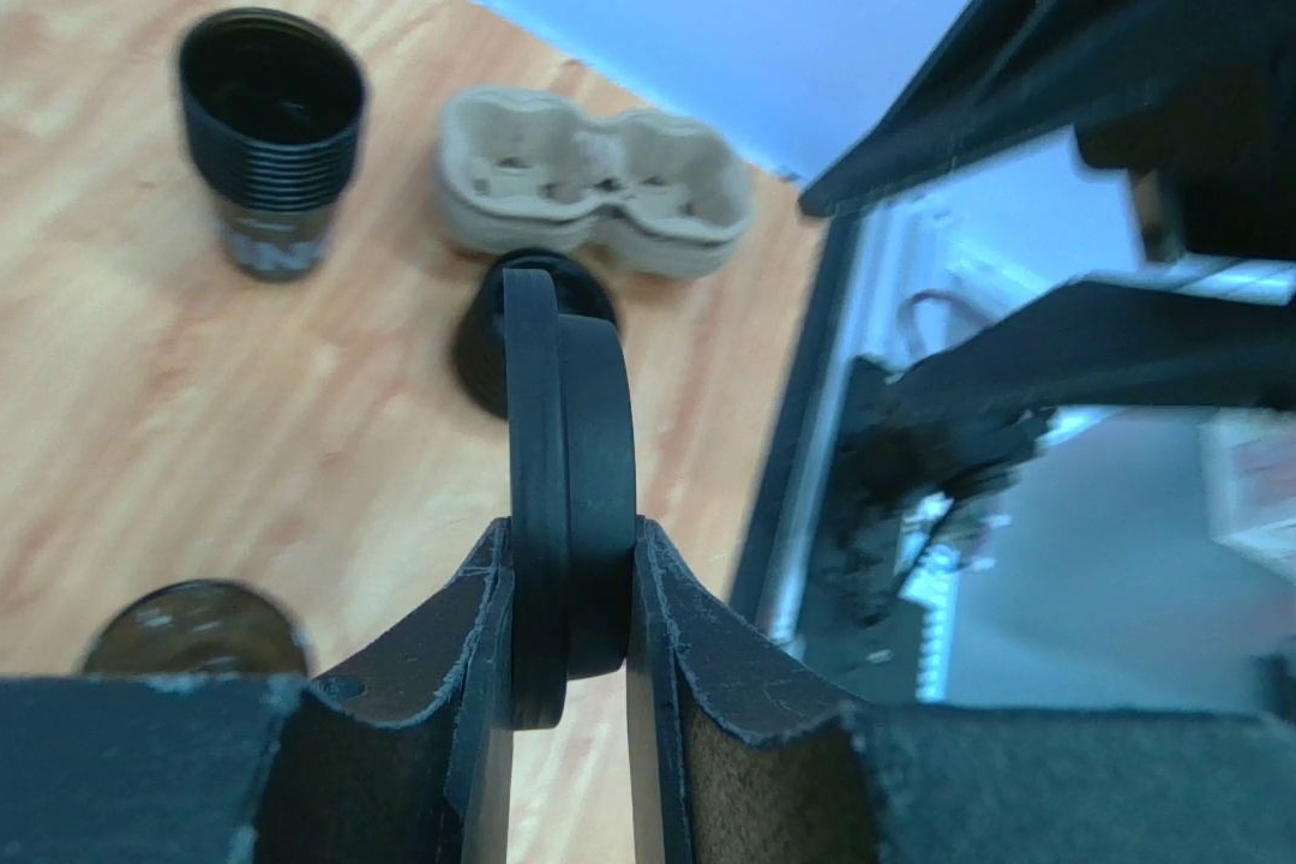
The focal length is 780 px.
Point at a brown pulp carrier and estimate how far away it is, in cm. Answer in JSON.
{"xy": [595, 171], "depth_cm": 50.0}
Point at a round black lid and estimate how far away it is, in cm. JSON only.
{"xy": [567, 472], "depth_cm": 11.5}
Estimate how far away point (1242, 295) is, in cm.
17.3
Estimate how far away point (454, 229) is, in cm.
49.3
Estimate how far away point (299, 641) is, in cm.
33.2
